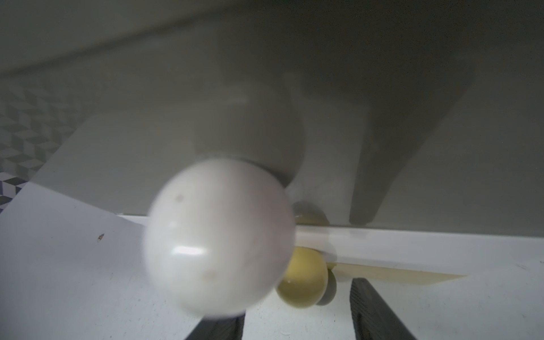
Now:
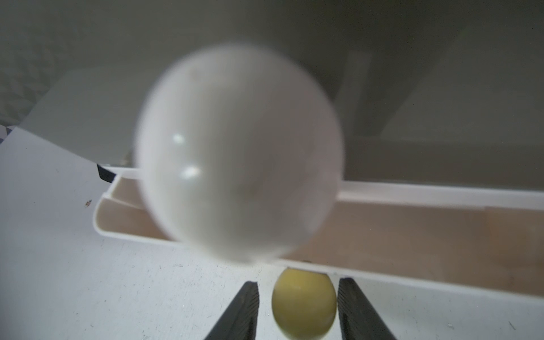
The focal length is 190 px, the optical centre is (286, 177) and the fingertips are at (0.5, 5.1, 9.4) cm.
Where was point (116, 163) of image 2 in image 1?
[129, 212]
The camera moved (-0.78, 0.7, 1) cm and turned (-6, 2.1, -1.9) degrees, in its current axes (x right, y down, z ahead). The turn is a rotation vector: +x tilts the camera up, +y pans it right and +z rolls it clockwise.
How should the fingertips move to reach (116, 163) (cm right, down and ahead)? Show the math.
Same point in image 1: (129, 212)
Lens distortion: small, but non-square pixels can throw off triangulation
Depth ≈ 7.5 cm
Right of the camera = (x − centre x) × depth ÷ focal length = (116 − 286) × 7.5 ÷ 190 = -6.7 cm
Down from the camera = (y − centre y) × depth ÷ focal length = (163 − 177) × 7.5 ÷ 190 = -0.6 cm
Offset = (right, down, depth) − fingertips = (-6.7, -0.6, 7.5) − (0.5, 5.1, 9.4) = (-7.2, -5.7, -1.9) cm
Is that point where the fingertips would close? no
